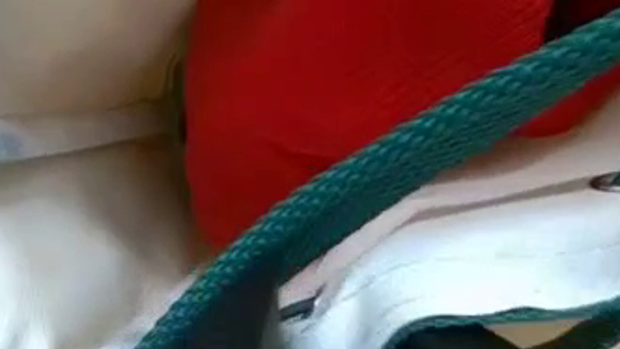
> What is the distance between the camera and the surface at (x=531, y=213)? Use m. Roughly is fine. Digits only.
0.09
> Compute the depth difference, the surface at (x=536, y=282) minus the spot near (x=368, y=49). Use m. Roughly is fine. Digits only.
-0.06
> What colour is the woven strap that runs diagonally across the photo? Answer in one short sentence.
The woven strap is dark green.
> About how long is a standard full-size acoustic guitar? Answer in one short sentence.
A full-size acoustic guitar is about one metre long.
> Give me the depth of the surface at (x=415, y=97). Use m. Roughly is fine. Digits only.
0.14
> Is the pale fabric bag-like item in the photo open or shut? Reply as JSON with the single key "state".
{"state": "open"}
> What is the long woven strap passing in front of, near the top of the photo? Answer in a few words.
a piece of red fabric
